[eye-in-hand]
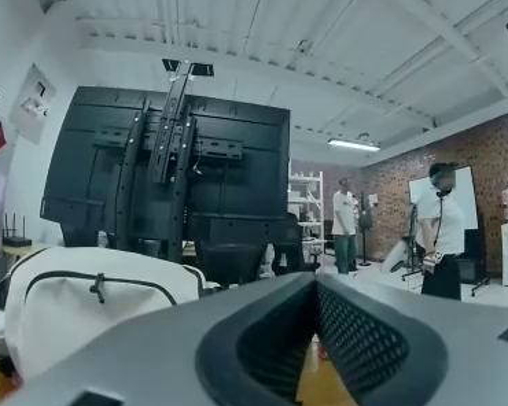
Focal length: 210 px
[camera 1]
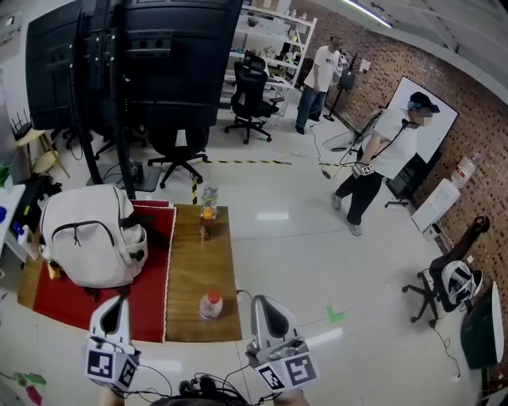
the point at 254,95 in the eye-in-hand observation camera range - 302 centimetres
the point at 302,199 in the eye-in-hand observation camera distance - 390 centimetres
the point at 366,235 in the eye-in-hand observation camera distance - 477 centimetres
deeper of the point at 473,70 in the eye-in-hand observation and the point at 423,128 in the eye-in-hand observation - The point at 423,128 in the eye-in-hand observation
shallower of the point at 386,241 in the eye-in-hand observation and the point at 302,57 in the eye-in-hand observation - The point at 302,57 in the eye-in-hand observation
